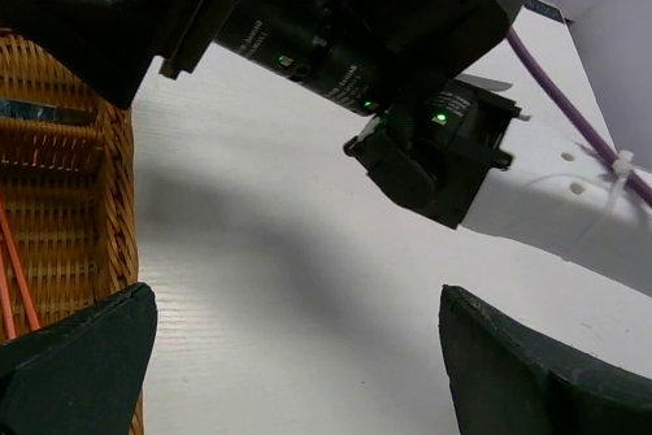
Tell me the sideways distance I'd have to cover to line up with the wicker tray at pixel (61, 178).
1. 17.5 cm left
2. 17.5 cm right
1
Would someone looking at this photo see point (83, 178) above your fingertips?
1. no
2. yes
2
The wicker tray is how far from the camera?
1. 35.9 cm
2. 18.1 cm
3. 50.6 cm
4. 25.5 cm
1
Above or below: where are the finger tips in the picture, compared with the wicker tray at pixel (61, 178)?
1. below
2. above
1
